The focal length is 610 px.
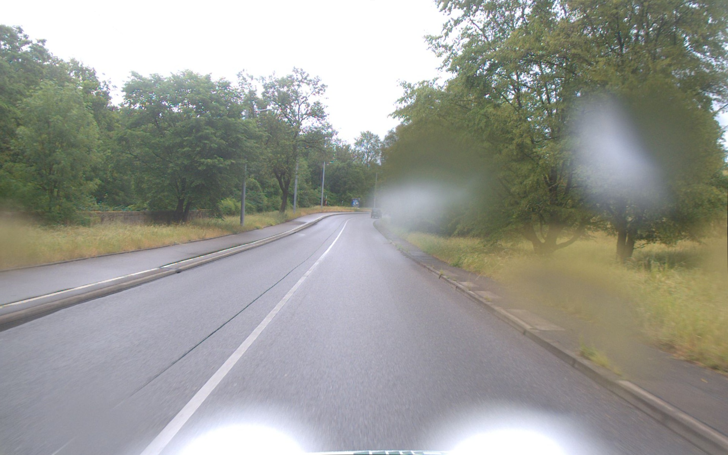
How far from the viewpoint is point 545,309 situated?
35.9ft

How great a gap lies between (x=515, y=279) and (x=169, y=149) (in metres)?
28.8

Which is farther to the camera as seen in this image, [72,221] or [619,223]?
[72,221]

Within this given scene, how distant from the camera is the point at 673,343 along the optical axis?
7.58m

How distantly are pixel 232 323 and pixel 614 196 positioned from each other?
50.8 ft

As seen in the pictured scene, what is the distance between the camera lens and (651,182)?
2053 centimetres

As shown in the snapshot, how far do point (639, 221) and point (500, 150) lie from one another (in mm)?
6604

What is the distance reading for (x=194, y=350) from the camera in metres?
7.31

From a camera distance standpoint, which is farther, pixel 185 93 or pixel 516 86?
pixel 185 93

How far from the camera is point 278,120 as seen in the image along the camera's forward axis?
2574 inches

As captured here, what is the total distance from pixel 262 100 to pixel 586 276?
210 feet

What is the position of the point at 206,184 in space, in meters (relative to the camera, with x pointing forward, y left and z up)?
(38.25, 10.20, 2.32)

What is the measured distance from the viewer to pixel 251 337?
8196 millimetres

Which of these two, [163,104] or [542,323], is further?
[163,104]

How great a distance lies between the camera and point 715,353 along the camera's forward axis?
6.80 meters

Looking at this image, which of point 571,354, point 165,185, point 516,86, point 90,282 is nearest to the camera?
point 571,354

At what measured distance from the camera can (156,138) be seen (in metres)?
39.4

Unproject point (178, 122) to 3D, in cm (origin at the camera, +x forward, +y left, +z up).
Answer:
(3871, 1211, 612)

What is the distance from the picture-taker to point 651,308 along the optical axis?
866 cm

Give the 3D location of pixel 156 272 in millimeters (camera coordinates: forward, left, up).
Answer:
(15917, 5567, -1205)

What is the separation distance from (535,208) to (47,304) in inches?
751

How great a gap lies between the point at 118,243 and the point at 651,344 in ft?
61.9

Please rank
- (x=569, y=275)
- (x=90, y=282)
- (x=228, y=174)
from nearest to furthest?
(x=569, y=275) < (x=90, y=282) < (x=228, y=174)
